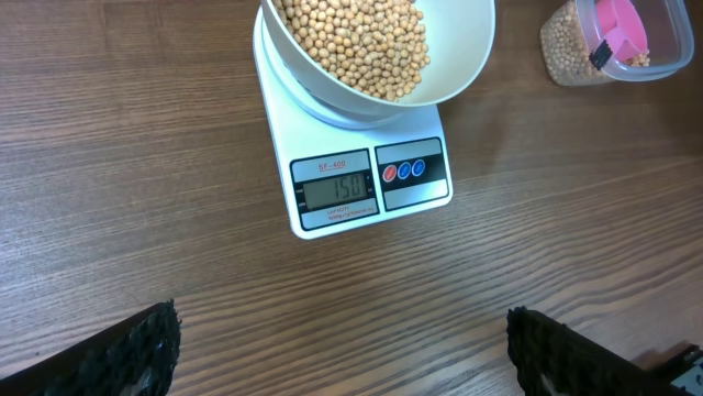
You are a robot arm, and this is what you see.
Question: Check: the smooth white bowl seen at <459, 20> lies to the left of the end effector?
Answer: Nope

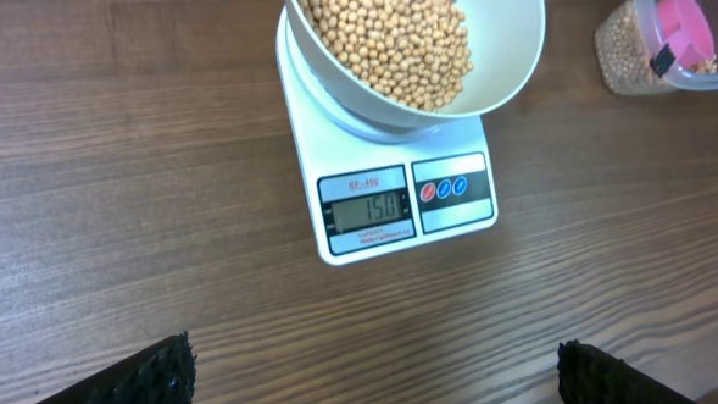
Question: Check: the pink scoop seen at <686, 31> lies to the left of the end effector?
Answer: Nope

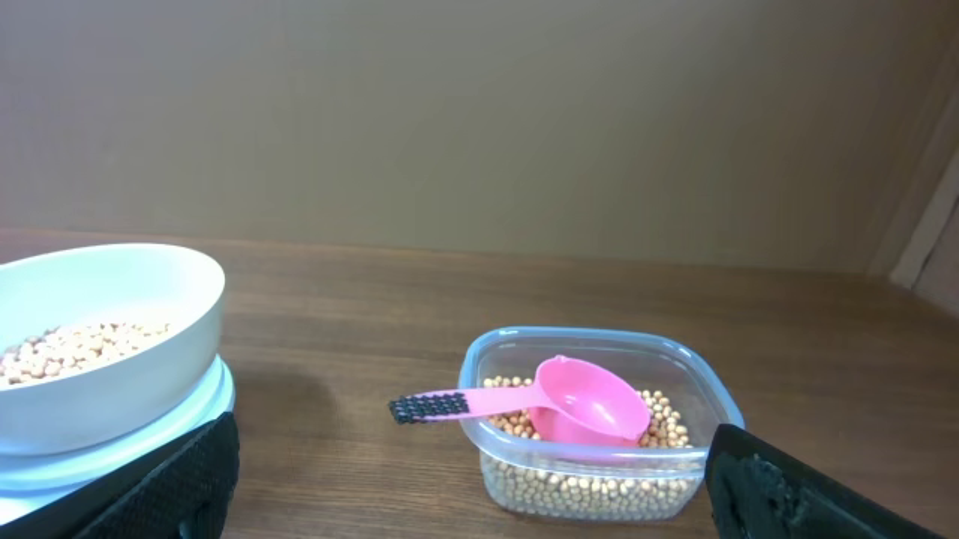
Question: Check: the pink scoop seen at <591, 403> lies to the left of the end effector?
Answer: Nope

